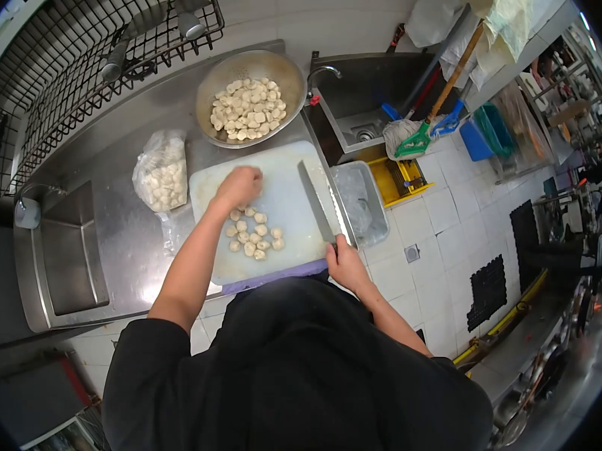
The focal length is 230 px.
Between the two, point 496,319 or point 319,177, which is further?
point 496,319

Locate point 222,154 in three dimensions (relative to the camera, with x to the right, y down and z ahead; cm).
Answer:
(-24.5, -22.1, 67.3)

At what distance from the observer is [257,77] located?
2.072 feet

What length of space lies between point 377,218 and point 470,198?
1228mm

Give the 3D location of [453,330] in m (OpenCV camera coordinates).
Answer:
(1.250, 0.867, 1.444)

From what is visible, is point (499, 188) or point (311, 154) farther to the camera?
point (499, 188)

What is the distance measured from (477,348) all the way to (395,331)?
1709mm

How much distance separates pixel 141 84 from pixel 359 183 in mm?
1000

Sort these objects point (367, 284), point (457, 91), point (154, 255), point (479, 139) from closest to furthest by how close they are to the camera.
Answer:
point (367, 284), point (154, 255), point (457, 91), point (479, 139)

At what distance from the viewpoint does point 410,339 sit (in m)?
0.41

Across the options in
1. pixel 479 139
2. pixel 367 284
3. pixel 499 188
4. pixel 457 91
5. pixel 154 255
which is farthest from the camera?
pixel 499 188

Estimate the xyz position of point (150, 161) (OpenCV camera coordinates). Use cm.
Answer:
(-42.4, -17.8, 53.3)

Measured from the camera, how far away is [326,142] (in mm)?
1066

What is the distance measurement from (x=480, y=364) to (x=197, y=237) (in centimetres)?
182.2

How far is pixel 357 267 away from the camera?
496 mm

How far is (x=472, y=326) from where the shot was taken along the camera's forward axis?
1459 mm

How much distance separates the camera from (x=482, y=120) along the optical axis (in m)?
1.33

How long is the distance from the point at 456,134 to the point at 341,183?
1.51 m

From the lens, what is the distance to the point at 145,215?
628mm

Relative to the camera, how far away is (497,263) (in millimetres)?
1531

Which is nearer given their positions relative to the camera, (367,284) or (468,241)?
(367,284)

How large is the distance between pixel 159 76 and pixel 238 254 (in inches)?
23.94

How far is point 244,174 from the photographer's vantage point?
48.6cm
